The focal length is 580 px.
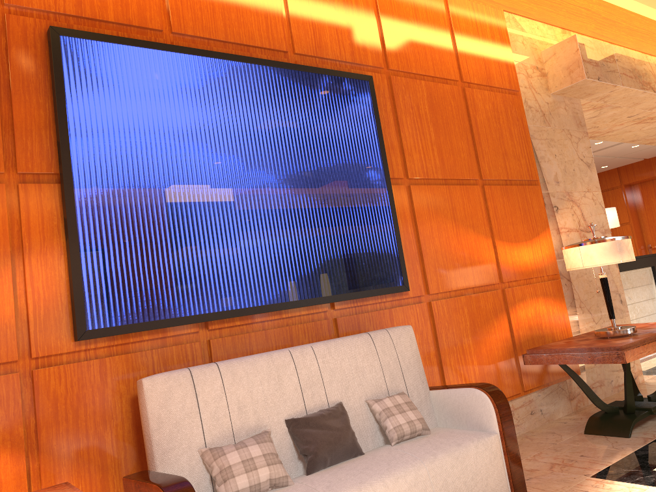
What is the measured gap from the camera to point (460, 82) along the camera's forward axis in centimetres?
452

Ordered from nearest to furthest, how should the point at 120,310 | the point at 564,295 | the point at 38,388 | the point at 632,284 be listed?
the point at 38,388 < the point at 120,310 < the point at 564,295 < the point at 632,284

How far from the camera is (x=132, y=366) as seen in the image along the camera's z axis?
8.70ft

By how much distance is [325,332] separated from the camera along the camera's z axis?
3.31 metres

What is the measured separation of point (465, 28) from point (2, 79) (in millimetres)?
3490

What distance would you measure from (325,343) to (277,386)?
1.24 ft

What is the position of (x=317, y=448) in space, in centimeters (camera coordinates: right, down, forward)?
(-5, 91, 262)

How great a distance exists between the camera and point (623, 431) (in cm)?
378

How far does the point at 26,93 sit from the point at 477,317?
10.2ft

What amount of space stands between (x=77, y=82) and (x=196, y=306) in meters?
1.19

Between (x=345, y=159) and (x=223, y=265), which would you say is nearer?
(x=223, y=265)

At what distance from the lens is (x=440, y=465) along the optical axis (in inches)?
105

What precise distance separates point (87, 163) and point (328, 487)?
5.82 ft

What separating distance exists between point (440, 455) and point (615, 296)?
343cm

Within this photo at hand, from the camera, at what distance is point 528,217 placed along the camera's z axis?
4.68m

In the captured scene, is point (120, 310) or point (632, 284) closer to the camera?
point (120, 310)

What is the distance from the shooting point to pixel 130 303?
264 centimetres

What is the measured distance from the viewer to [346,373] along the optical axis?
2983 millimetres

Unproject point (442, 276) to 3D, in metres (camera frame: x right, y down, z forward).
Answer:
(0.78, 0.21, 3.96)

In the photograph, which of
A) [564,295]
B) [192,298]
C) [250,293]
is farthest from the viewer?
[564,295]

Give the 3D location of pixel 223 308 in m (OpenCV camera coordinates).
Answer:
(-0.52, 0.31, 2.91)

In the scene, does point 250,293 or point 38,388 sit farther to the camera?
point 250,293

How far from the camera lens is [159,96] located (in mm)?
2900
